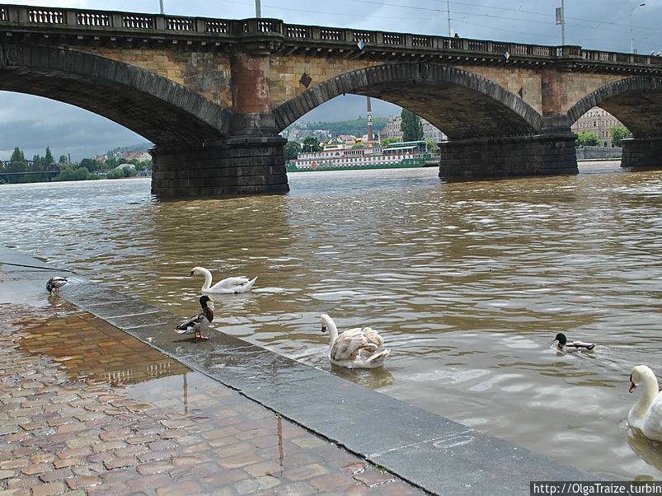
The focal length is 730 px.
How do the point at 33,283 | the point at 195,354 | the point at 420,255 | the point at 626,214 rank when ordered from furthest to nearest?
the point at 626,214 > the point at 420,255 > the point at 33,283 > the point at 195,354

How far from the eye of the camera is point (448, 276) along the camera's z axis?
34.5 feet

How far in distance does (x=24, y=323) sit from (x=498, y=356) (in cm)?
497

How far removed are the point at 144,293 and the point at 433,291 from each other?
159 inches

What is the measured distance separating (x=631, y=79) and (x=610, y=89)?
268 centimetres

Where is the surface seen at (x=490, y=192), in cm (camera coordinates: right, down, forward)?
(711, -249, 3266)

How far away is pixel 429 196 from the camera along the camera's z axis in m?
32.2

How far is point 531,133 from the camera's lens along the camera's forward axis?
4993 cm

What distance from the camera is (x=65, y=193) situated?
2893 inches

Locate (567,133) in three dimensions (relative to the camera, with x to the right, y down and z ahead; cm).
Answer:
(1628, -792, 5035)

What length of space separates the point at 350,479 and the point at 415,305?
507 cm

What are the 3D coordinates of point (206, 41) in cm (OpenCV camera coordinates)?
(-580, -963, 3381)

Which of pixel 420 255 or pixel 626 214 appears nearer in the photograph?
pixel 420 255

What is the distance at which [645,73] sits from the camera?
55822mm

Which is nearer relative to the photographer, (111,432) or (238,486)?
(238,486)

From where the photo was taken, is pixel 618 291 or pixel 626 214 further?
pixel 626 214

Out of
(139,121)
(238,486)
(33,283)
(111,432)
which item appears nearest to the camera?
(238,486)

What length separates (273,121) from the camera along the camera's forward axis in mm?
35988

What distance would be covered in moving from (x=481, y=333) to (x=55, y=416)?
4.12 metres

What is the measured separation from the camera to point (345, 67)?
39.2 metres

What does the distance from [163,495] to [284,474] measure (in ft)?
2.01

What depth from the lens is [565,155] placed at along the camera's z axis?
49.5m

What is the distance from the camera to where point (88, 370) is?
230 inches
